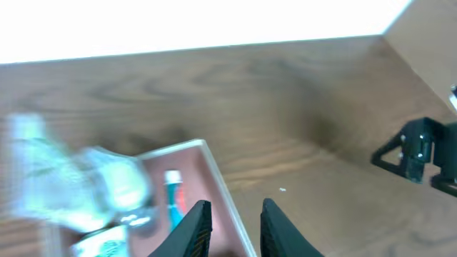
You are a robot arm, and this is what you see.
Query: How far does the TCP still need to travel forward to reach the level of the teal toothpaste tube @ (173, 178)?
Result: Around 234 mm forward.
Query: Must the jaws be moved left so they line up with the teal toothpaste tube @ (173, 178)?
Result: Yes.
